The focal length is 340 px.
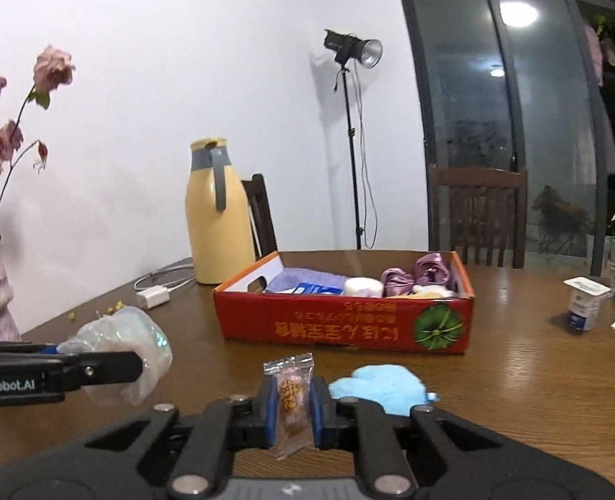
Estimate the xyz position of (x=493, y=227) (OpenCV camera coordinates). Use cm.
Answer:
(76.0, -11.7, 126.1)

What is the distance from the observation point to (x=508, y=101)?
1694 mm

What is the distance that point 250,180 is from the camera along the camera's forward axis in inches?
52.88

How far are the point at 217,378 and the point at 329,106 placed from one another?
1.98 meters

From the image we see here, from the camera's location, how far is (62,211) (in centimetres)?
64.9

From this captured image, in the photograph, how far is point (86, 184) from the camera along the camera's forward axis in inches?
27.97

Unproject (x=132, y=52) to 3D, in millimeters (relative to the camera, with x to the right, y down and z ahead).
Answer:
(-493, -605, 791)

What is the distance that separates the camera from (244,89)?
4.343 feet

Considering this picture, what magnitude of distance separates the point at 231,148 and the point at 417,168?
1.17 m

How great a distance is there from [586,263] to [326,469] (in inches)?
90.75

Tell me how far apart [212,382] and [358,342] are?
178 millimetres

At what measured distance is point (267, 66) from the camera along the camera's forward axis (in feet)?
4.87

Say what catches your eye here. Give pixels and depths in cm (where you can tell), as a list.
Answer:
- yoghurt cup (586,305): 36.1 cm
- white charger (153,298): 61.1 cm
- small clear snack packet (291,397)
- yellow thermos jug (218,214): 68.3 cm
- red cardboard box (347,325): 39.1 cm

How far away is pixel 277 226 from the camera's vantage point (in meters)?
1.60

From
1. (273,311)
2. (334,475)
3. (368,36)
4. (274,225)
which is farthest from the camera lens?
(368,36)

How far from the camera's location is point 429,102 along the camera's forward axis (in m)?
1.89

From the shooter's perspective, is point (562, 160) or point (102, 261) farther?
point (562, 160)

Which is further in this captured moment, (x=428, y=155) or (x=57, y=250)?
(x=428, y=155)
